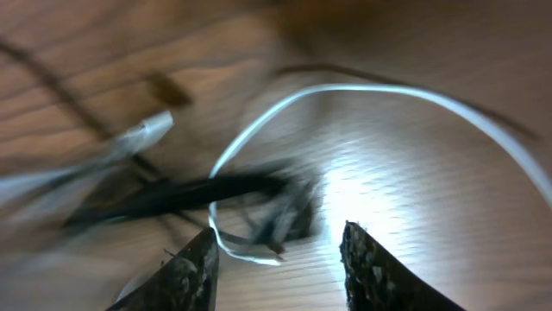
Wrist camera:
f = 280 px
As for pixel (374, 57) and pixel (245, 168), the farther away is pixel (245, 168).
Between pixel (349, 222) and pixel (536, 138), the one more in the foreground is pixel (536, 138).
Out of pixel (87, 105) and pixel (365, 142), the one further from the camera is pixel (87, 105).
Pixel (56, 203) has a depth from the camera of 21.5 cm.
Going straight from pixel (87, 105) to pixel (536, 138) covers 24.4 cm.
